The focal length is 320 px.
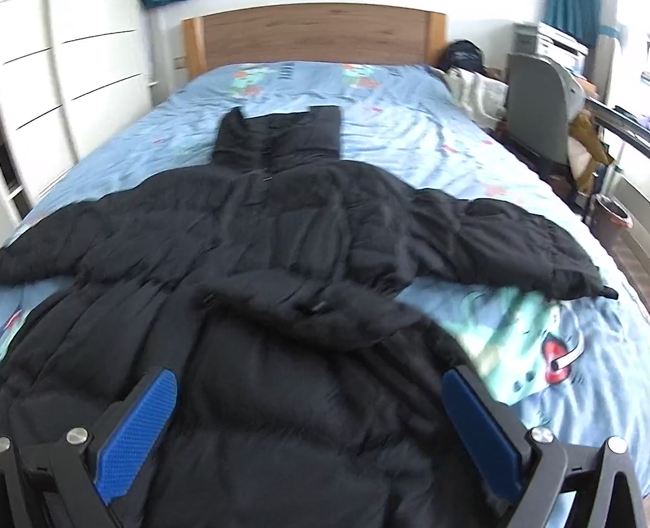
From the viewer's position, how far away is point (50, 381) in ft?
0.707

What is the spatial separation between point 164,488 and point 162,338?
139 mm

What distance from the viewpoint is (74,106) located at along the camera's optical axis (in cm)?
102.4

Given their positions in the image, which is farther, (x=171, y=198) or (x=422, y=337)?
(x=171, y=198)

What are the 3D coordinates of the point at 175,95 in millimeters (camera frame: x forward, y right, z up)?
(1418, -802, 931)

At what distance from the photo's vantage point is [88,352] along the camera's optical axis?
0.245 metres

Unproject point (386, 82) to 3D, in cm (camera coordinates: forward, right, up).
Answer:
(136.7, 31.1, 89.5)

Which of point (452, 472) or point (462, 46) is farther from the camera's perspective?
point (462, 46)

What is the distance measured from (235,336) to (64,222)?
1.480 feet

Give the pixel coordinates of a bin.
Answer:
(612, 221)

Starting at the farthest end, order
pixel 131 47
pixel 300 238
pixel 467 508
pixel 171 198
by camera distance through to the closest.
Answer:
pixel 131 47 → pixel 171 198 → pixel 300 238 → pixel 467 508

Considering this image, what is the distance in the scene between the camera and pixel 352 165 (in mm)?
520

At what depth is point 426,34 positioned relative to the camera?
1.498 m

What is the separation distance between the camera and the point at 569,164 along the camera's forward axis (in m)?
1.093

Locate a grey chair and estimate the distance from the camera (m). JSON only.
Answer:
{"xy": [541, 98], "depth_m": 1.042}

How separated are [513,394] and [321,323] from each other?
9.09 inches

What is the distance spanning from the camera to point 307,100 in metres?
1.198

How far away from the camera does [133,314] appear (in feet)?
0.932

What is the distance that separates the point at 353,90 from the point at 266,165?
95.4 cm
